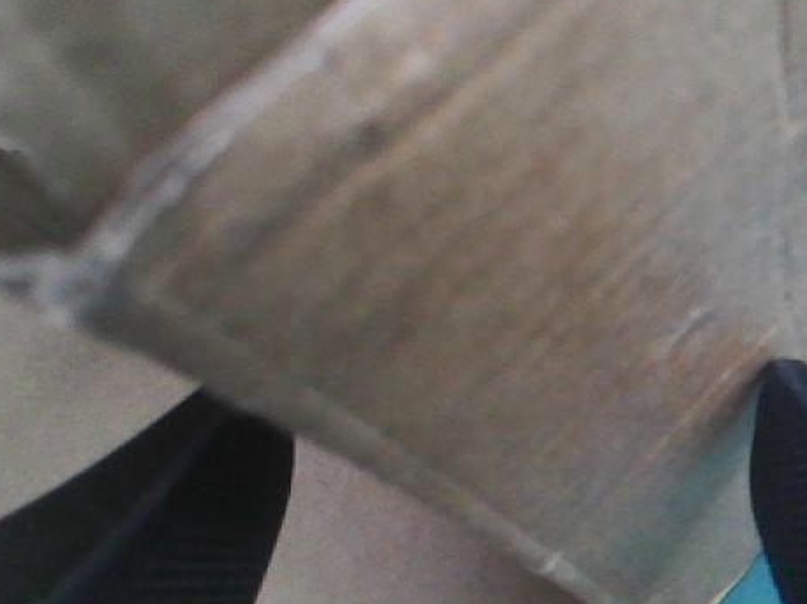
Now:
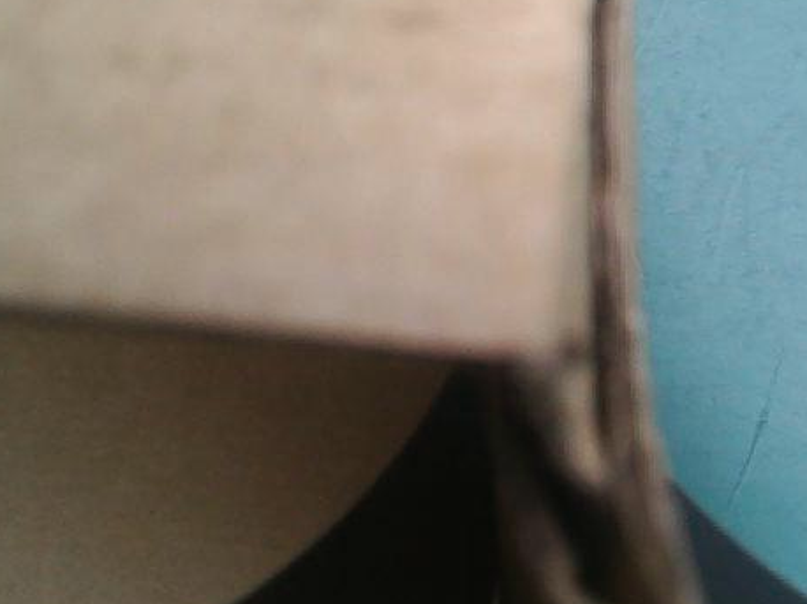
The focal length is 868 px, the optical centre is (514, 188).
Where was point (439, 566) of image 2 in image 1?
on the gripper
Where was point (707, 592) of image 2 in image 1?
on the gripper
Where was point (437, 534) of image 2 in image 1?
on the gripper
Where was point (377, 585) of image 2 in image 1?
on the gripper
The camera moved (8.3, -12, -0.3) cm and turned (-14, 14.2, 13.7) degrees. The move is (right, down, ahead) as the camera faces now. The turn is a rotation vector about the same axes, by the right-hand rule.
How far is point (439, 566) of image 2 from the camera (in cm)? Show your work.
In image 1: it moves with the camera, so can't triangulate
Estimated depth ≈ 7.2 cm
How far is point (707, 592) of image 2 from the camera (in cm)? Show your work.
In image 1: it moves with the camera, so can't triangulate
Estimated depth ≈ 6.9 cm
